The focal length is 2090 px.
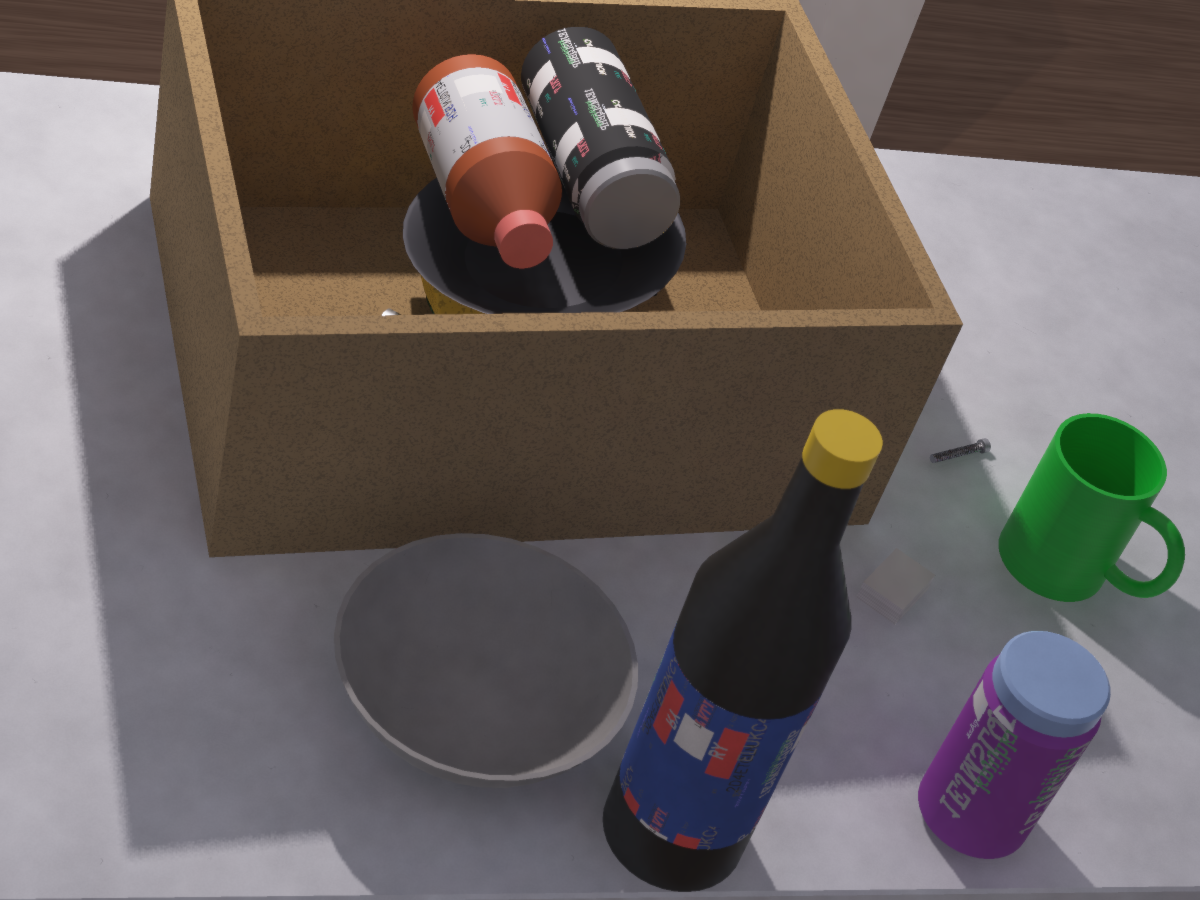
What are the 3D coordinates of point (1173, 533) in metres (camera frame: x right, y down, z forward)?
(0.333, 0.048, 1.213)

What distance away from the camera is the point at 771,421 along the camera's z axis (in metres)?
1.179

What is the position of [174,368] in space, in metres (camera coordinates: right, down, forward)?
(-0.252, -0.048, 1.237)

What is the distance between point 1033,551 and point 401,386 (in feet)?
1.350

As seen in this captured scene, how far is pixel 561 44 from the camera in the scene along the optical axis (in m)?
1.248

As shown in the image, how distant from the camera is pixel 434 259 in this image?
1.200m

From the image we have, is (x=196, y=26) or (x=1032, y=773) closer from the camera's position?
(x=1032, y=773)

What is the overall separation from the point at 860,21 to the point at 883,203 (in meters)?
1.369

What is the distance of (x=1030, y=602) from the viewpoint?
126.1cm

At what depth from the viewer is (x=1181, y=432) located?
4.599ft

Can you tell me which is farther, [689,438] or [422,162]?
[422,162]

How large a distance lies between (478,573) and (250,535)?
0.126 metres

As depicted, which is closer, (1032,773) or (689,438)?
(1032,773)

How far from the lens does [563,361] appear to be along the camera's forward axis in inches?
43.24

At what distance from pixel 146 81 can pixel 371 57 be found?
150.9cm

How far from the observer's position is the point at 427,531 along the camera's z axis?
117.6 cm

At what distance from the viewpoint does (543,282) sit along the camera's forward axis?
1207 mm
